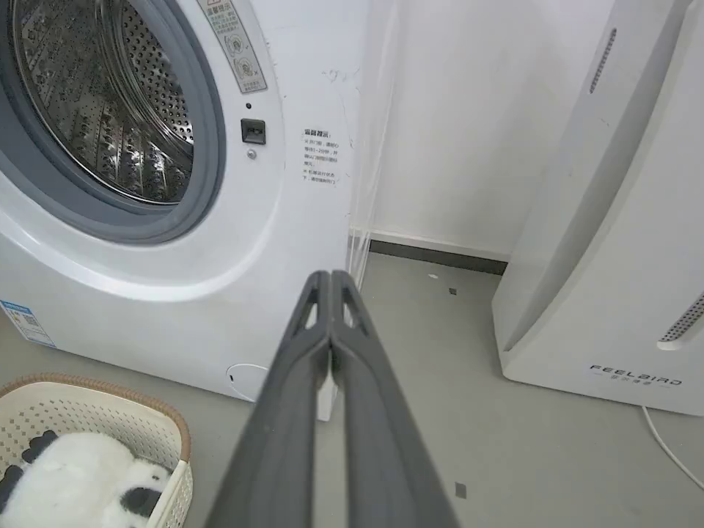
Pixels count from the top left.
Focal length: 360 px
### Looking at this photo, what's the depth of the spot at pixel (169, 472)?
46 cm

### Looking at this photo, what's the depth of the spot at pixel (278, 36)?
26 cm

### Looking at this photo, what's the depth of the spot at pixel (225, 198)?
38 cm

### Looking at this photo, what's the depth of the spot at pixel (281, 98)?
29 cm

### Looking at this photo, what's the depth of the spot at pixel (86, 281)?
49 cm

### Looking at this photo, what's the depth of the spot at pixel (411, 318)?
83 cm

